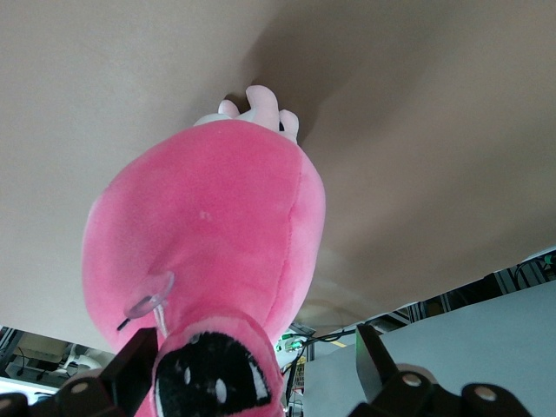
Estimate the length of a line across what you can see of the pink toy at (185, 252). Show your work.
True span ~ 13.3 cm
Edges: (82, 252), (316, 252)
Apparent span = 316 - 82 = 234 px
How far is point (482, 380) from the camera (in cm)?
114.8
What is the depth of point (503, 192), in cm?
57.1
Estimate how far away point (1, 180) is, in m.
0.62
